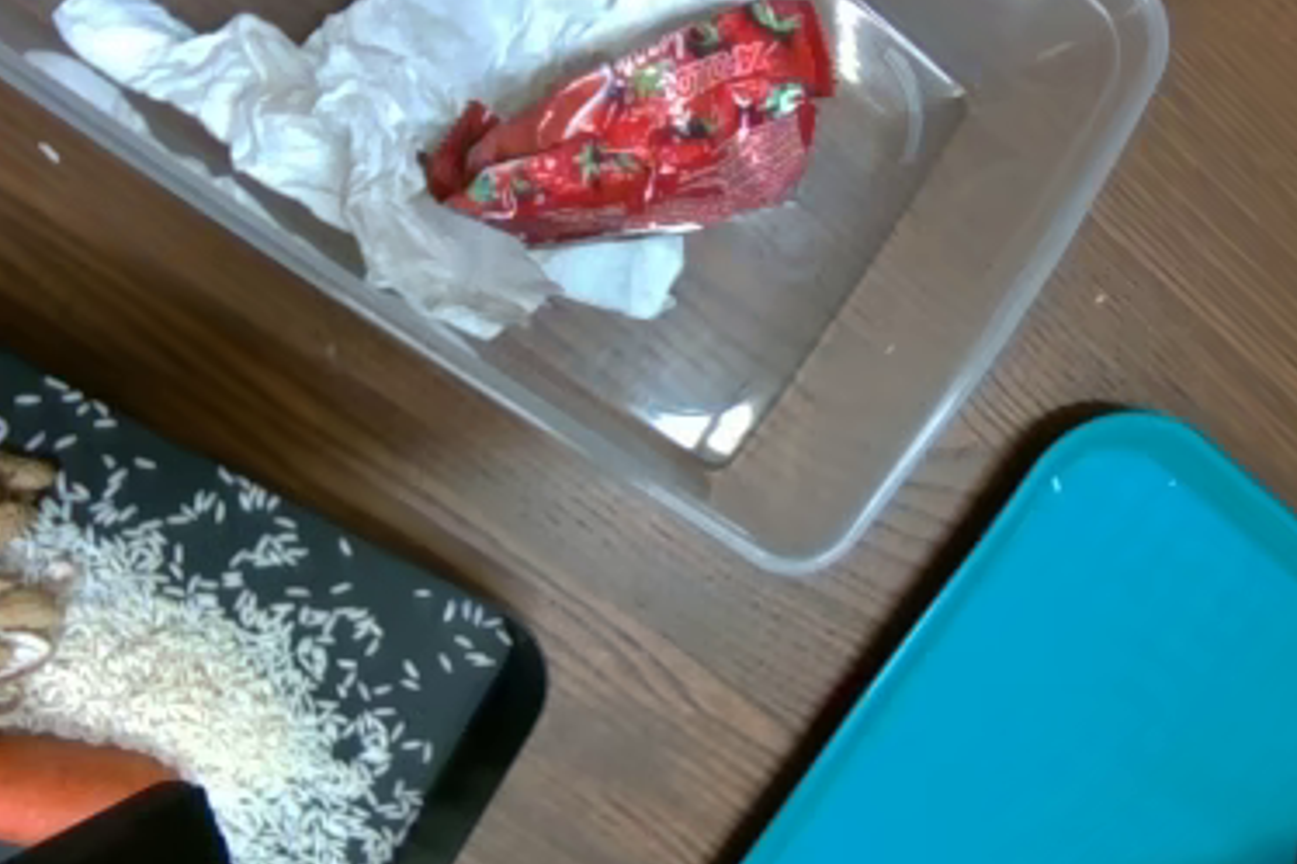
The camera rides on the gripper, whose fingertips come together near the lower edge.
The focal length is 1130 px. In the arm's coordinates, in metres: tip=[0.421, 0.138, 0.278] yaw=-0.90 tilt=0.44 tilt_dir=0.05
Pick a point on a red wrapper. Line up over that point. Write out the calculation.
Red wrapper: at (664, 147)
Going straight down, the gripper lands at: (532, 464)
Error right in the image ~ 0.032 m
Error up in the image ~ 0.093 m
Image right, in the arm's axes = (cos(yaw), sin(yaw)) = (cos(-0.90), sin(-0.90)) = (0.622, -0.783)
Image up, in the arm's axes = (-sin(yaw), cos(yaw)) = (0.783, 0.622)
Move = error right * image right + error up * image up = 0.032 * (0.622, -0.783) + 0.093 * (0.783, 0.622) = (0.093, 0.033) m
New position = tip + move = (0.421, 0.138) + (0.093, 0.033) = (0.514, 0.171) m
Length of the move = sqrt(0.093**2 + 0.033**2) = 0.099 m
Lined up before moving (within 0.02 m)? 0.099 >= 0.02, so no
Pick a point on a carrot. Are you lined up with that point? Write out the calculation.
Carrot: at (8, 789)
Going straight down, the gripper lands at: (532, 464)
Error right in the image ~ -0.151 m
Error up in the image ~ -0.089 m
Image right, in the arm's axes = (cos(yaw), sin(yaw)) = (cos(-0.90), sin(-0.90)) = (0.622, -0.783)
Image up, in the arm's axes = (-sin(yaw), cos(yaw)) = (0.783, 0.622)
Move = error right * image right + error up * image up = -0.151 * (0.622, -0.783) + (-0.089) * (0.783, 0.622) = (-0.164, 0.063) m
New position = tip + move = (0.421, 0.138) + (-0.164, 0.063) = (0.257, 0.201) m
Length of the move = sqrt((-0.164)**2 + 0.063**2) = 0.176 m
Lined up (within 0.02 m)? 0.176 >= 0.02, so no
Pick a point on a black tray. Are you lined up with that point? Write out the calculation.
Black tray: at (469, 709)
Going straight down, the gripper lands at: (532, 464)
Error right in the image ~ -0.021 m
Error up in the image ~ -0.080 m
Image right, in the arm's axes = (cos(yaw), sin(yaw)) = (cos(-0.90), sin(-0.90)) = (0.622, -0.783)
Image up, in the arm's axes = (-sin(yaw), cos(yaw)) = (0.783, 0.622)
Move = error right * image right + error up * image up = -0.021 * (0.622, -0.783) + (-0.080) * (0.783, 0.622) = (-0.076, -0.033) m
New position = tip + move = (0.421, 0.138) + (-0.076, -0.033) = (0.345, 0.105) m
Length of the move = sqrt((-0.076)**2 + (-0.033)**2) = 0.083 m
Lined up (within 0.02 m)? 0.083 >= 0.02, so no
